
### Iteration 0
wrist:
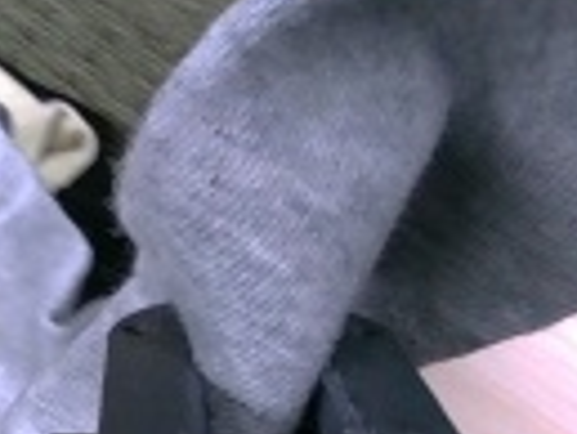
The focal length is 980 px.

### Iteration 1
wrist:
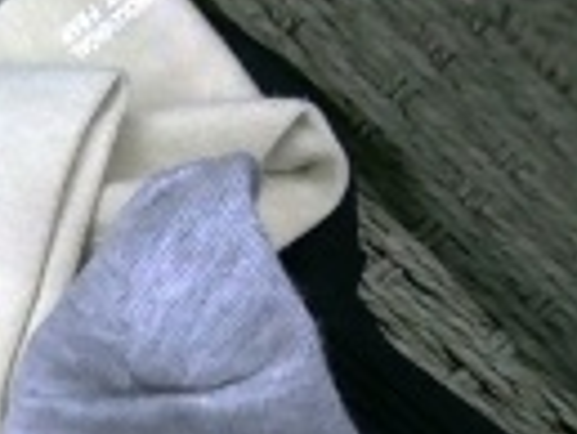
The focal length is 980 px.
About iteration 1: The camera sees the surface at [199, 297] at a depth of 120 millimetres.
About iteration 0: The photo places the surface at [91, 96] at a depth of 344 millimetres.
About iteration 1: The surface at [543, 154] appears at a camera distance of 208 millimetres.
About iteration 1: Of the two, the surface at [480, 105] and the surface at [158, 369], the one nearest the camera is the surface at [158, 369].
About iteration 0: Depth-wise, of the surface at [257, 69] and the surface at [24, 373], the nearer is the surface at [257, 69].
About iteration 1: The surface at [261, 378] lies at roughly 122 millimetres from the camera.
